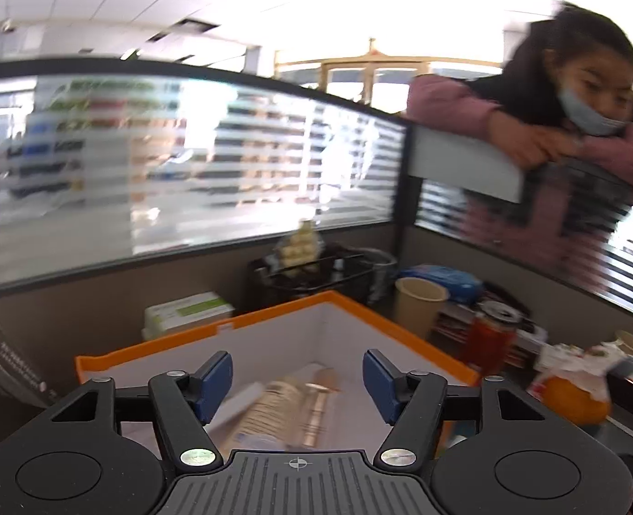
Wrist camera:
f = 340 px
Which is nearer to us in this shot, point (269, 158) or point (357, 375)?
A. point (269, 158) B. point (357, 375)
B
Say the depth of point (102, 417).
A. 6.4 cm B. 13.9 cm
A
distance camera point (112, 27)
A. 317.5 cm B. 152.0 cm
A
Compute the depth of point (306, 401) in camera coordinates.
A. 31.1 cm B. 59.6 cm
A
